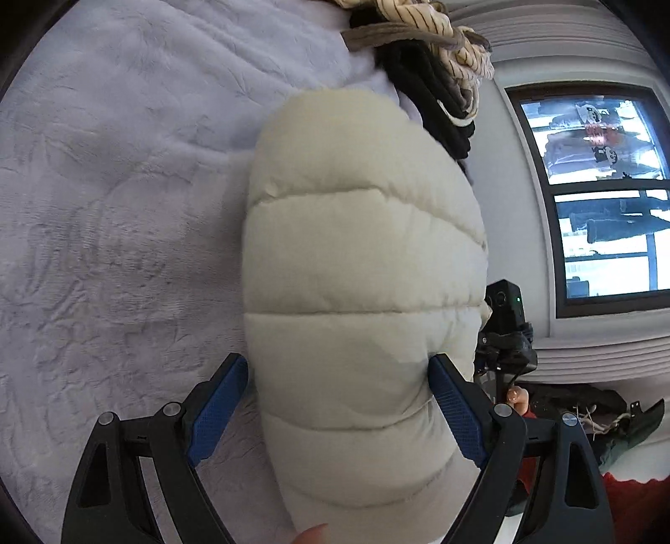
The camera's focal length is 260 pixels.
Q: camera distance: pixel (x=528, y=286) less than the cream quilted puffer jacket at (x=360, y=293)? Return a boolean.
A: false
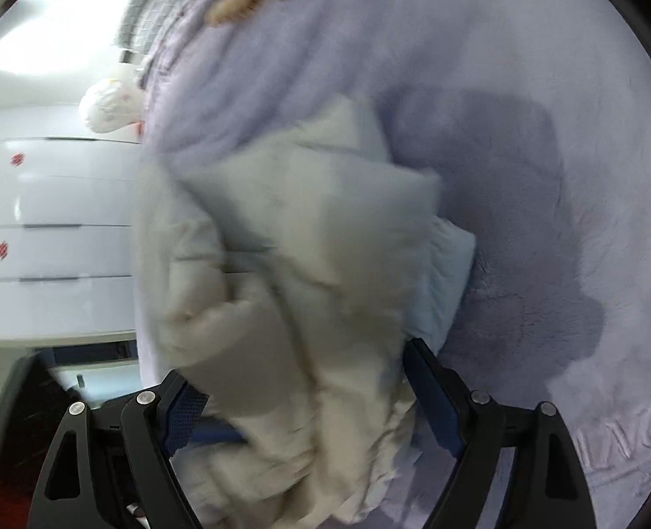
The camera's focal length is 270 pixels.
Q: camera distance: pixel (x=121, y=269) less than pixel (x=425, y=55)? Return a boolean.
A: false
